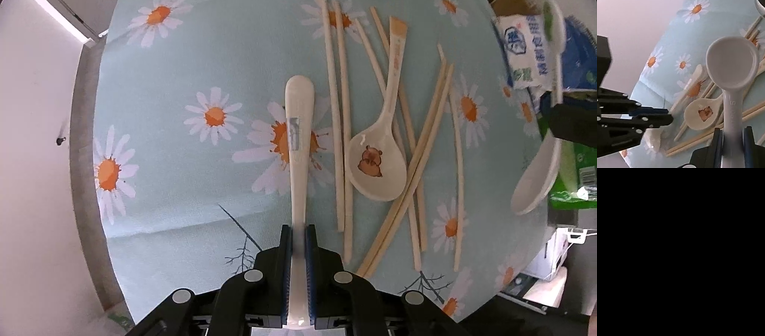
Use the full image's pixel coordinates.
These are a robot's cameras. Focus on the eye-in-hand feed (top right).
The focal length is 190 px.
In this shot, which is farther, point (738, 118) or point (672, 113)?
point (672, 113)

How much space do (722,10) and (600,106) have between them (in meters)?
0.236

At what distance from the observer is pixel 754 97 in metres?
0.208

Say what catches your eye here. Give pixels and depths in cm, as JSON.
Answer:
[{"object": "white ladle spoon", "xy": [731, 64], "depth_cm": 12.0}]

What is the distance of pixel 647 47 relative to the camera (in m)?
1.571

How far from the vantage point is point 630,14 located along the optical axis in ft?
4.460

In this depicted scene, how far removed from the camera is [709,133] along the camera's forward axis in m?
0.228

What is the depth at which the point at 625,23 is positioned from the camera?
53.89 inches

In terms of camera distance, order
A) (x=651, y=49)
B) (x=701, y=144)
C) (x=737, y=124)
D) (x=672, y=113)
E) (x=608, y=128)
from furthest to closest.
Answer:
(x=651, y=49)
(x=672, y=113)
(x=701, y=144)
(x=608, y=128)
(x=737, y=124)

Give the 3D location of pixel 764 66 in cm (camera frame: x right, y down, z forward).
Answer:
(9.6, -2.1, 20.3)

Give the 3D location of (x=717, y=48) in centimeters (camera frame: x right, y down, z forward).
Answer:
(2.4, -2.4, 12.3)

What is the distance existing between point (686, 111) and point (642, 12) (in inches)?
52.72

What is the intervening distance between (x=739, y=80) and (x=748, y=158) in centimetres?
5.2

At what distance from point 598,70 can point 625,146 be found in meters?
0.085

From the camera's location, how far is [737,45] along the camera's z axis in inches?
4.74

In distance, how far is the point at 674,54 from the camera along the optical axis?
1.096ft

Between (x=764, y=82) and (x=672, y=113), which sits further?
(x=672, y=113)

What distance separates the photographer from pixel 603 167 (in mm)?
1078
